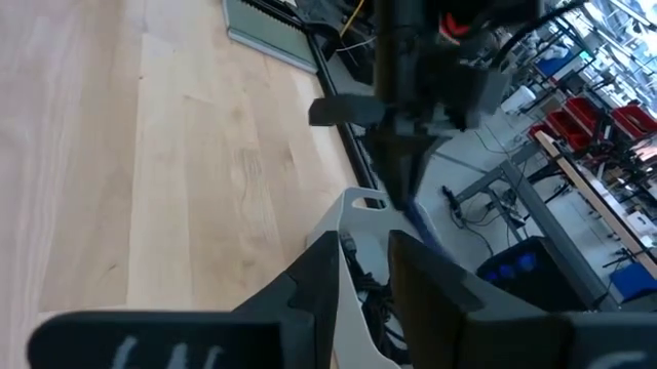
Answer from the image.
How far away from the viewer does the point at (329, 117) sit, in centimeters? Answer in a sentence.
The distance between the lens and the point at (329, 117) is 25 cm.
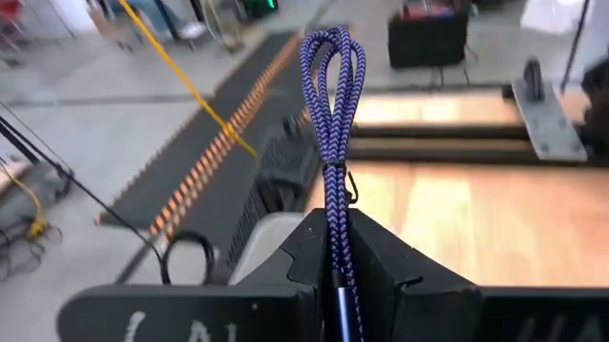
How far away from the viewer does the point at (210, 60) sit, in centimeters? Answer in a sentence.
The distance between the lens and the point at (210, 60) is 345 cm.
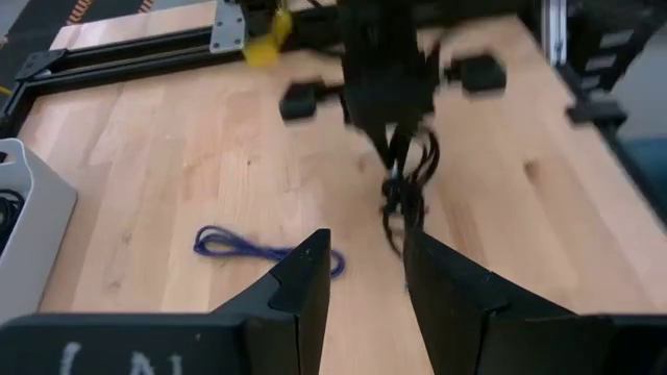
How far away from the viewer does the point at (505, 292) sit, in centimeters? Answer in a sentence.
The distance between the lens and the point at (505, 292) is 6 cm.
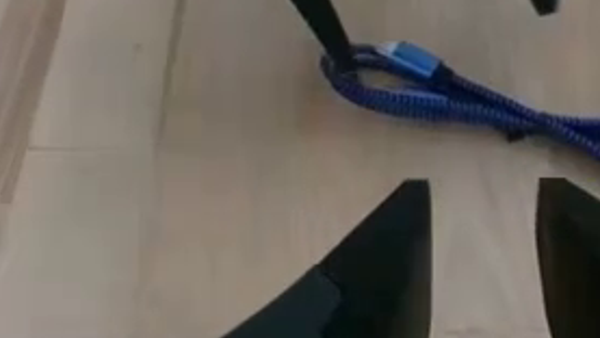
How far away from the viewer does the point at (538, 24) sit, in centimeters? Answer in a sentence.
The distance between the lens and the point at (538, 24) is 26 cm.
